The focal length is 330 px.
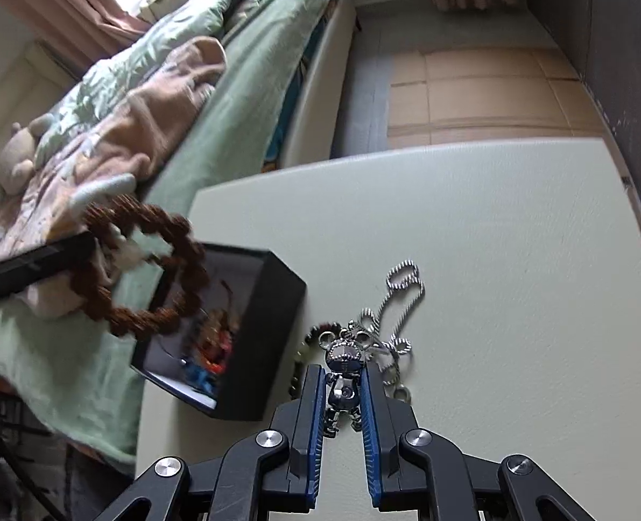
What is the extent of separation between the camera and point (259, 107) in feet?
1.74

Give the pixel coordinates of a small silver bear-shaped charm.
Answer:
(345,367)

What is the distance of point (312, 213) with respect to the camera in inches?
11.63

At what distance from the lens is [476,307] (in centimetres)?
20.1

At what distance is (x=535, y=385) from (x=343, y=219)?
0.641 ft

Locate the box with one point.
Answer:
[259, 329]

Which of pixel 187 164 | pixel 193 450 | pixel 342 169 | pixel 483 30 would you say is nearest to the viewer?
pixel 193 450

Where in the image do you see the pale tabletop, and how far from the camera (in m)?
(523, 270), 0.196 m

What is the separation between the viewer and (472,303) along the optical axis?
0.20 m

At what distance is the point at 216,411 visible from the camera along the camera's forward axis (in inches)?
7.17

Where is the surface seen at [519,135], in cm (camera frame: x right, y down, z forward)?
(53.3, -35.5, 74.2)

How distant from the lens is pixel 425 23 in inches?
45.93

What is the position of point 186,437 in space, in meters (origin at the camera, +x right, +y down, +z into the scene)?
(-0.121, 0.152, 0.244)

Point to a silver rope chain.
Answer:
(398, 297)

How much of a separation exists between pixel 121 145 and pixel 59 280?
23.9 centimetres

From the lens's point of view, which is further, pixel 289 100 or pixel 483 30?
pixel 483 30

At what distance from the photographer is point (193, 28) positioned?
62.7cm

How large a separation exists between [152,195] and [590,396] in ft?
1.78

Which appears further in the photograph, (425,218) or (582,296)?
(425,218)

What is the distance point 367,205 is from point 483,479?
0.24 meters

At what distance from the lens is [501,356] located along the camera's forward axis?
0.18m
